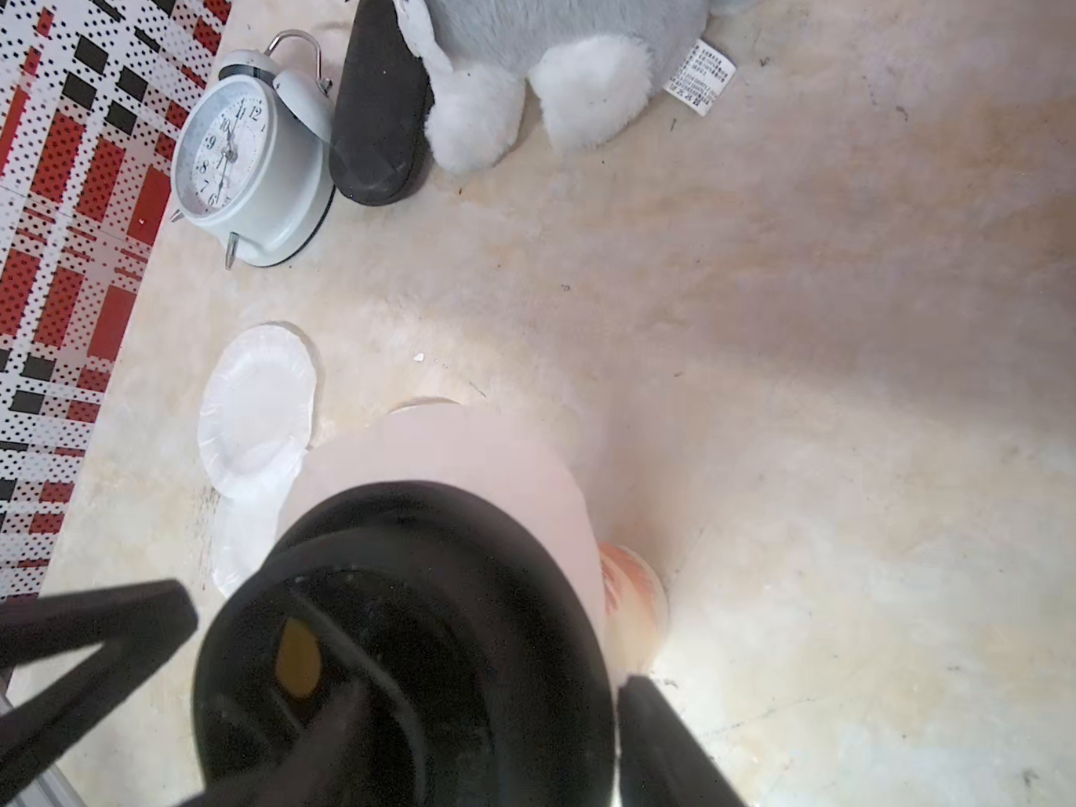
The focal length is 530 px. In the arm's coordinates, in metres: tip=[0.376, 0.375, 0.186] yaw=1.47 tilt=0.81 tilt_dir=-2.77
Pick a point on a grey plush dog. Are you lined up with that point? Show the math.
Grey plush dog: at (591, 30)
Spot straight below the gripper: (492, 727)
Gap right in the image ≈ 0.000 m
Gap up in the image ≈ 0.250 m
Image right, in the arm's axes = (cos(yaw), sin(yaw)) = (cos(1.47), sin(1.47)) = (0.101, 0.995)
Image up, in the arm's axes = (-sin(yaw), cos(yaw)) = (-0.995, 0.101)
Move = gap right × image right + gap up × image up = 0.000 × (0.101, 0.995) + 0.250 × (-0.995, 0.101) = (-0.249, 0.025) m
Target = tip + move = (0.376, 0.375) + (-0.249, 0.025) = (0.127, 0.400) m
Distance to move = √((-0.249)² + 0.025²) = 0.250 m
Lined up (within 0.02 m)? 0.250 ≥ 0.02, so no
